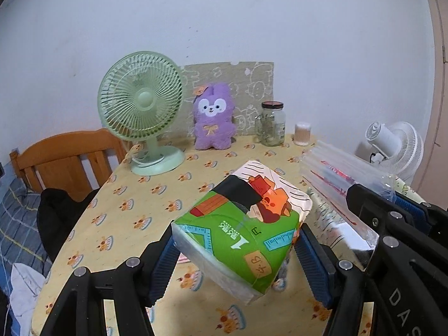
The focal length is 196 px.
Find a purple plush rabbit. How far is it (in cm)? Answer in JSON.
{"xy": [212, 117], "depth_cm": 59.2}
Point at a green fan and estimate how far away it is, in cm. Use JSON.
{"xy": [140, 110], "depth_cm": 37.9}
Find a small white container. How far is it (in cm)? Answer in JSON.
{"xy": [303, 133], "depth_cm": 62.8}
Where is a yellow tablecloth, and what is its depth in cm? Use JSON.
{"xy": [133, 205], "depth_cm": 39.0}
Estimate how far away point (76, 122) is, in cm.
60.2
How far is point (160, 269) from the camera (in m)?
0.07
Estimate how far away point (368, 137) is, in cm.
66.0
